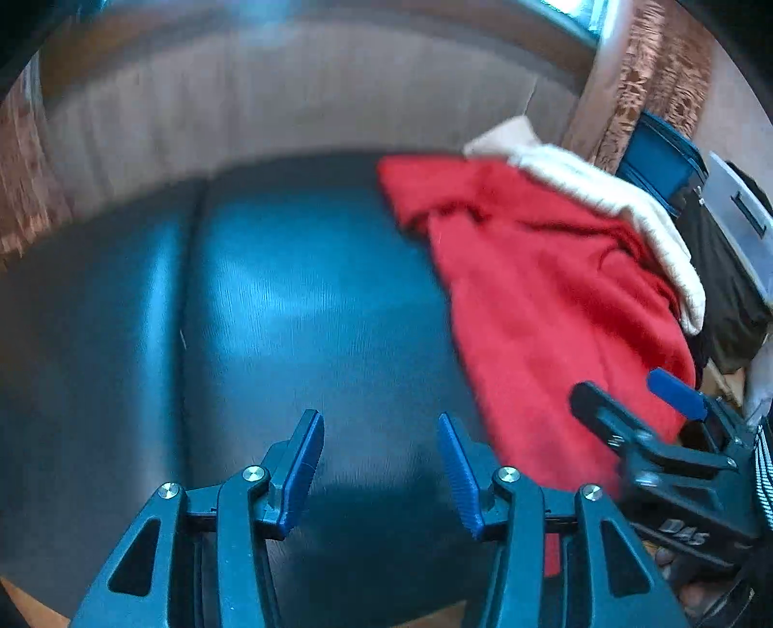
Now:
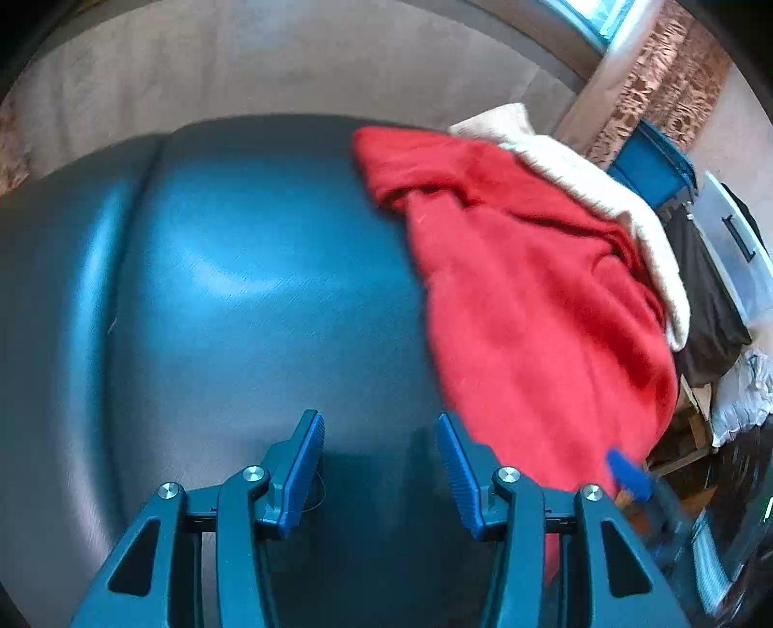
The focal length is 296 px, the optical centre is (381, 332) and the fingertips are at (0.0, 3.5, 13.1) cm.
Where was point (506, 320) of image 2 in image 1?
[520, 321]
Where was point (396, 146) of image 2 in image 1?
[415, 173]
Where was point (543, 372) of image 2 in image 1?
[557, 365]
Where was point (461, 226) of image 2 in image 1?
[476, 240]
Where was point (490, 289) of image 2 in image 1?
[504, 293]
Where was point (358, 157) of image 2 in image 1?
[383, 186]
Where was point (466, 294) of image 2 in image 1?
[484, 301]
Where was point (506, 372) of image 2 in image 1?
[523, 368]
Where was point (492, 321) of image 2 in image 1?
[507, 322]
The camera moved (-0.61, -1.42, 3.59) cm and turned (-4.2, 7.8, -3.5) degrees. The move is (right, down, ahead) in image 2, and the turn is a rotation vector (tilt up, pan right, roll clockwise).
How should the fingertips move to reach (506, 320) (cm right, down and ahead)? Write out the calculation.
Match in image 1: (520, 321)
Lens distortion: too large to triangulate
Depth: about 17.3 cm
Right of the camera: about 7.7 cm
Down from the camera: about -0.7 cm
Offset = (right, down, depth) - fingertips = (7.7, -0.7, 17.3) - (0.0, 3.5, 13.1) = (7.7, -4.2, 4.2) cm
Would closing now pinch that exact spot? no
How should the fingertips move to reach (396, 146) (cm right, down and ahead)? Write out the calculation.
Match in image 1: (415, 173)
Lens distortion: too large to triangulate
Depth: about 25.4 cm
Right of the camera: about 1.5 cm
Down from the camera: about -18.6 cm
Offset = (right, down, depth) - fingertips = (1.5, -18.6, 25.4) - (0.0, 3.5, 13.1) = (1.5, -22.1, 12.3) cm
Would closing now pinch that exact spot? no
